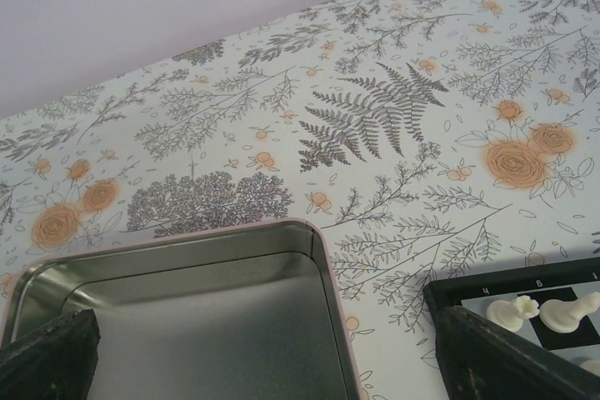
Q1. How far should I advance the hand so its fingertips are level with the small cream pawn at x=562, y=316? Give it in centimetres.
A1. 8.2

Q2. Operator check: the small cream pawn at x=562, y=316 left or right of TCP?
A2. right

